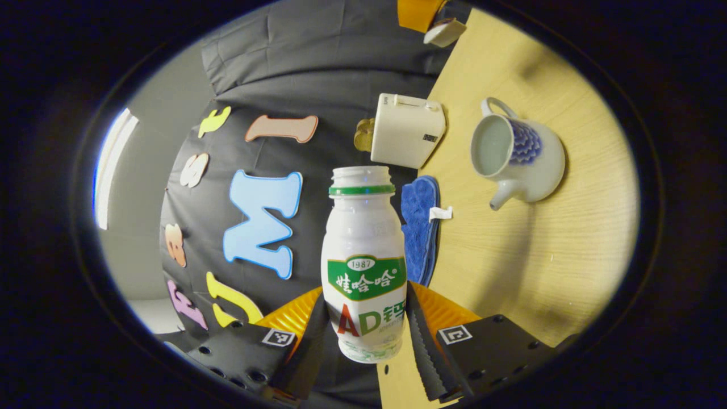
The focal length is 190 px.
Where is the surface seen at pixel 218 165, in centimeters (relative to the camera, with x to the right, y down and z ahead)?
(-63.8, -21.2, 57.8)

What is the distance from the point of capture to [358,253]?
9.5 cm

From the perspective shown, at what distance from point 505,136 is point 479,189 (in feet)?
0.517

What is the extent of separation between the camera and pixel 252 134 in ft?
1.952

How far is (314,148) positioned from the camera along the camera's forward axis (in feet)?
1.923

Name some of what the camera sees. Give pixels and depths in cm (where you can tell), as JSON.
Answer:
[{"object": "blue cloth", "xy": [420, 228], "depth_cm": 41.2}, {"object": "teapot lid", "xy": [444, 33]}, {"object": "water bottle", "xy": [363, 267]}, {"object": "counter", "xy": [528, 255]}, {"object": "white toaster", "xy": [406, 131], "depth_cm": 38.5}]

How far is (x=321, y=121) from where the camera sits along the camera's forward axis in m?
0.604

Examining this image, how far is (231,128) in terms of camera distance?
1.982 feet

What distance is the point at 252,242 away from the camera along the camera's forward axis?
533 mm

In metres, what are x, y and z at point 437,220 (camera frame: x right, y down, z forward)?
(0.160, 0.032, 0.381)

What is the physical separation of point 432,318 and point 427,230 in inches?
12.46

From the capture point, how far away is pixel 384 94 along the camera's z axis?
0.356 m

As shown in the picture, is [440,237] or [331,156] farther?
[331,156]

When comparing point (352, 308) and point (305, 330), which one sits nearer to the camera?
point (305, 330)

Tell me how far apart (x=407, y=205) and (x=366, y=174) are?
1.343 feet

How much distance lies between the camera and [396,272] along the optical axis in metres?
0.102

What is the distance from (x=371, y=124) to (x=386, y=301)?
18.66 inches

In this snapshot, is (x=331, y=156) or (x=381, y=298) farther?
(x=331, y=156)
